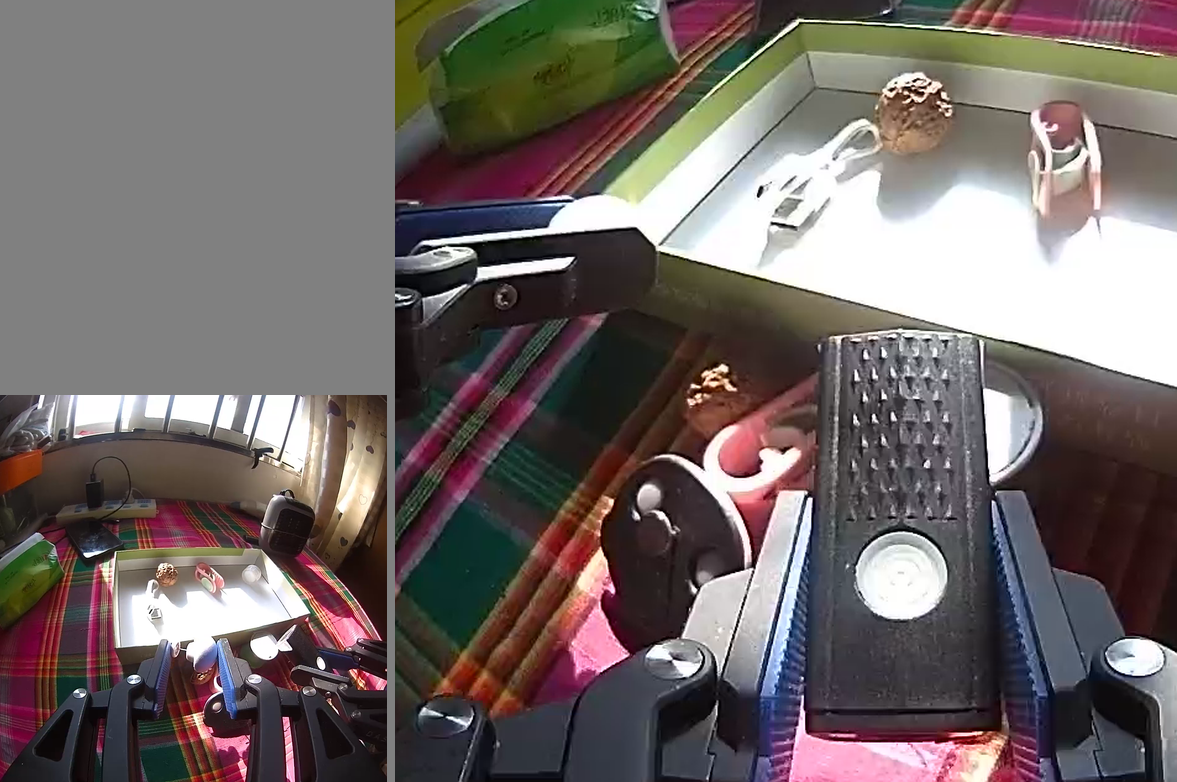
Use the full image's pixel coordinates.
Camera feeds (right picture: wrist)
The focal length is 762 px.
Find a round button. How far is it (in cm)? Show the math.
Pixel: (900, 576)
Endpoints: (868, 608), (933, 544)
Size in pixels = √((933 − 868)² + (608 − 544)²) = 91 px
Real size ≈ 1.3 cm
Distance from the camera = focal length × real size ÷ size in pixels = 762 × 1.3 ÷ 91 = 10.9 cm
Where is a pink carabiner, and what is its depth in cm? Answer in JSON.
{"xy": [763, 452], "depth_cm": 18.7}
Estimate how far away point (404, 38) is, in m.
0.406
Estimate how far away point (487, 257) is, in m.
0.133
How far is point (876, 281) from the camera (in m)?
0.243
